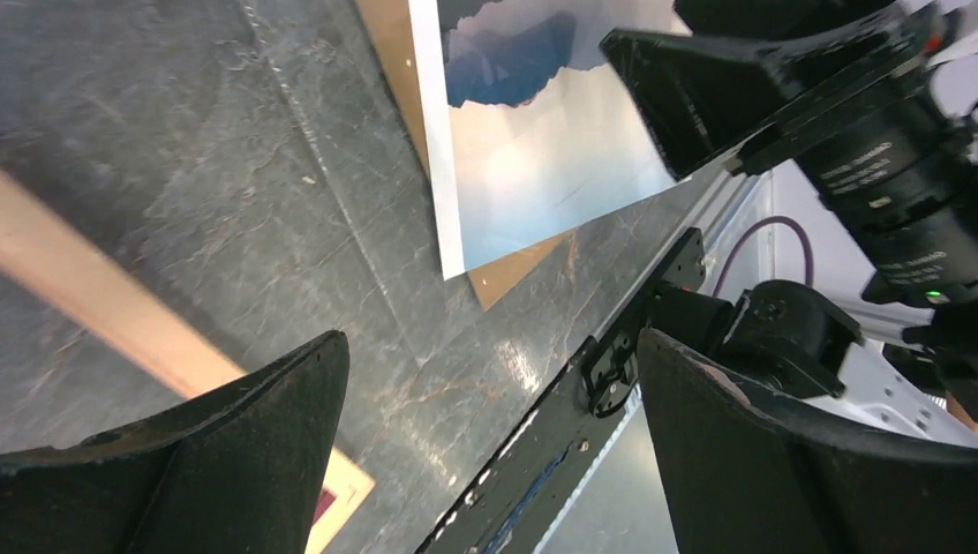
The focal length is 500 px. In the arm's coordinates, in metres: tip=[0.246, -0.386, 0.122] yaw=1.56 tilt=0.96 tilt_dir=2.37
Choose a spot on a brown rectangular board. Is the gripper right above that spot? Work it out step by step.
Brown rectangular board: at (59, 266)
Spot straight below the gripper: (322, 278)
Error right in the image: about -0.088 m
Error up in the image: about 0.024 m
Image right, in the arm's axes = (cos(yaw), sin(yaw)) = (cos(1.56), sin(1.56)) = (0.011, 1.000)
Image up, in the arm's axes = (-sin(yaw), cos(yaw)) = (-1.000, 0.011)
Move = error right * image right + error up * image up = -0.088 * (0.011, 1.000) + 0.024 * (-1.000, 0.011) = (-0.025, -0.088) m
Target = tip + move = (0.246, -0.386) + (-0.025, -0.088) = (0.221, -0.474) m
Length of the move = sqrt((-0.025)^2 + (-0.088)^2) = 0.091 m
Lined up (within 0.02 m)? 0.091 >= 0.02, so no
